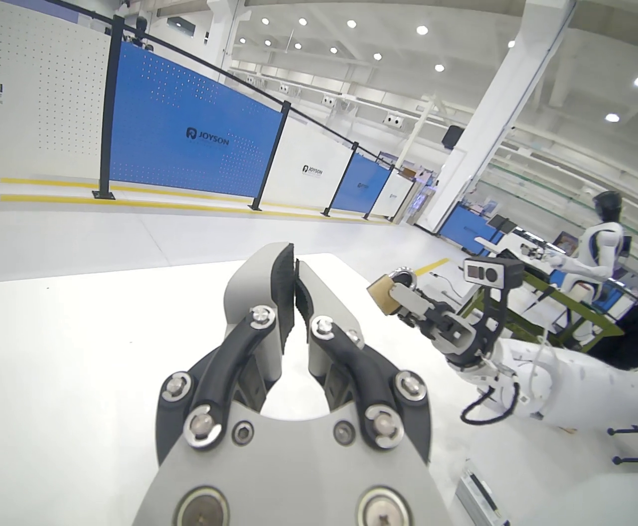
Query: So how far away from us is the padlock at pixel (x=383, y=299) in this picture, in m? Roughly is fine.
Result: About 0.30 m from the camera.
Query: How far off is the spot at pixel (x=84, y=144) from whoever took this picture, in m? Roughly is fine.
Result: That's 1.49 m.
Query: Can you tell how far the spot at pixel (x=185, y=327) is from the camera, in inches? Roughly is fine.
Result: I'd say 15 in.
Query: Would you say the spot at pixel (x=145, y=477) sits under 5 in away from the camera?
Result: no
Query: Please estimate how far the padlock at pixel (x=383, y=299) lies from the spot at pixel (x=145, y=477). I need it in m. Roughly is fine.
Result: I'd say 0.32 m.
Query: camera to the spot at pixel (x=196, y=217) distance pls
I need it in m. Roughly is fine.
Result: I'd say 1.97 m.
